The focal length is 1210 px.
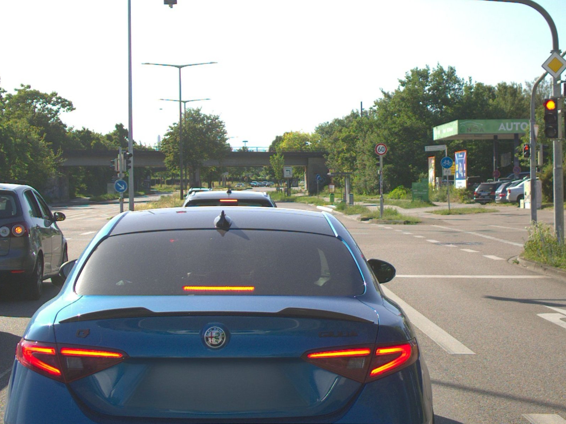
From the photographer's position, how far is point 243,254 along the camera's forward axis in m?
5.01

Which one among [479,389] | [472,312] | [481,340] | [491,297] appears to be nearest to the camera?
[479,389]

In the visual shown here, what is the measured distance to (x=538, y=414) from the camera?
27.4 feet

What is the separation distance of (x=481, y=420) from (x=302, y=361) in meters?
3.86

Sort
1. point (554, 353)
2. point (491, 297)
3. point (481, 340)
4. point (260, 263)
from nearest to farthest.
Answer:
point (260, 263)
point (554, 353)
point (481, 340)
point (491, 297)

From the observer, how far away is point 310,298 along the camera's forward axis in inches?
190

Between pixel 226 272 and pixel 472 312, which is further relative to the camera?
pixel 472 312

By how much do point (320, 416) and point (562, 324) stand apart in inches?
387

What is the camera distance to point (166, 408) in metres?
4.69

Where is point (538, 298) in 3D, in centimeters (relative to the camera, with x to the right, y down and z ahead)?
(367, 123, 1745)

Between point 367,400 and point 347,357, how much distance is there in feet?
0.58

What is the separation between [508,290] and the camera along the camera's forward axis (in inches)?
736

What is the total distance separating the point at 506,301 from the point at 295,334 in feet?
41.4

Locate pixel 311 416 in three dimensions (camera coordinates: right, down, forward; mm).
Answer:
(108, 776, 4640)

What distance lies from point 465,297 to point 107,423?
13.3 metres

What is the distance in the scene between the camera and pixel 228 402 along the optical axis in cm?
458

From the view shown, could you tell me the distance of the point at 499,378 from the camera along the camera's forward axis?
32.4ft

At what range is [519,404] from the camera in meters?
8.71

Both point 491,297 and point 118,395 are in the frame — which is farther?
point 491,297

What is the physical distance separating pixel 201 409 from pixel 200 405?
113 mm

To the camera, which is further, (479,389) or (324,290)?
(479,389)

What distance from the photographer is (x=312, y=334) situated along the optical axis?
4.55 m

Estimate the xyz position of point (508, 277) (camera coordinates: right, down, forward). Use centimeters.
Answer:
(388, 113, 2089)
